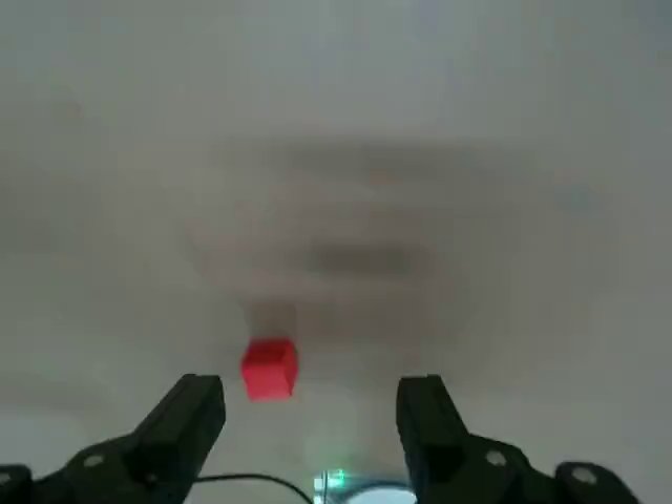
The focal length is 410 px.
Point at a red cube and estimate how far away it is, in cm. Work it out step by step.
Position in the image: (269, 366)
Endpoints: (267, 340), (272, 399)
Size in pixels = √((272 - 267)² + (399 - 340)²) = 59 px
Real size ≈ 6.6 cm
Distance from the camera = focal length · real size / size in pixels = 410 · 6.6 / 59 = 45.9 cm
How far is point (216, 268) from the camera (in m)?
0.445
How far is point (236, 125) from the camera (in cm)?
37.8
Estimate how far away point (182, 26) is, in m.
0.346
